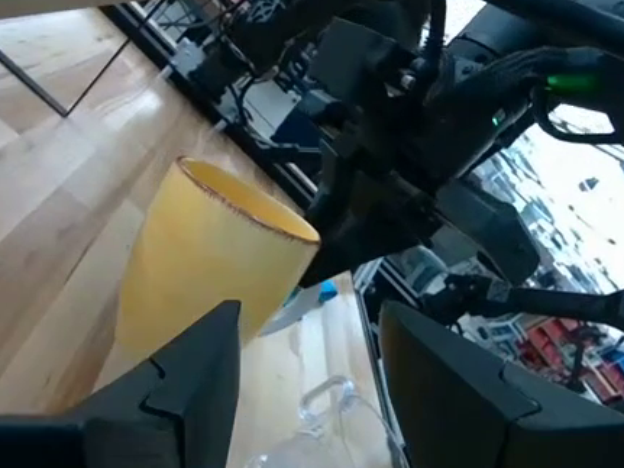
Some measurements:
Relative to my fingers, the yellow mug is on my left.
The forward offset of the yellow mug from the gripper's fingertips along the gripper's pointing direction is 10.5 cm.
